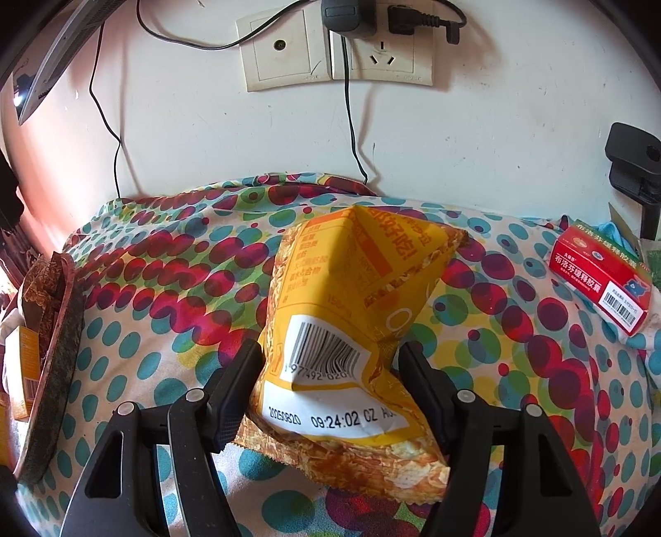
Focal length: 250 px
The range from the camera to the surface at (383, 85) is 7 inches.
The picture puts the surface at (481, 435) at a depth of 2 inches.
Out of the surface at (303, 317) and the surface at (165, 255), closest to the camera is the surface at (303, 317).
